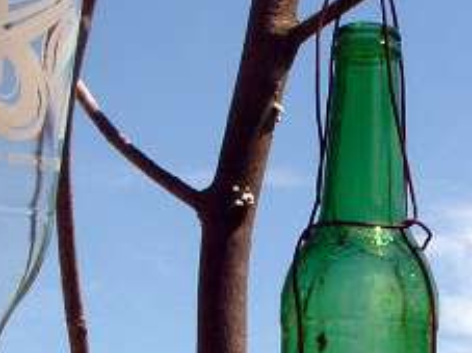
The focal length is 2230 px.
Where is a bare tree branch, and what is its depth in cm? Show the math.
Pixel: (134, 150)
Opposite edges: (77, 96), (196, 206)
Span in the image = √((196 - 77)² + (206 - 96)²) = 162 px
Physical span ≈ 7.1 cm
Distance from the camera = focal length × physical span / span in the image = 2230 × 7.1 / 162 = 97.7 cm
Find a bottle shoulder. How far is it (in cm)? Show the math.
Pixel: (358, 270)
Opposite edges: (287, 275), (429, 268)
Span in the image = √((429 - 287)² + (275 - 268)²) = 142 px
Physical span ≈ 5.1 cm
Distance from the camera = focal length × physical span / span in the image = 2230 × 5.1 / 142 = 80.1 cm
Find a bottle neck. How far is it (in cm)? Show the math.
Pixel: (364, 131)
Opposite edges: (362, 221), (366, 25)
Span in the image = √((366 - 362)² + (221 - 25)²) = 196 px
Physical span ≈ 7.1 cm
Distance from the camera = focal length × physical span / span in the image = 2230 × 7.1 / 196 = 80.8 cm
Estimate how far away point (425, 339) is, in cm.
79.4
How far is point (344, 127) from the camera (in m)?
0.818
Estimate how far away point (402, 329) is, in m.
0.792
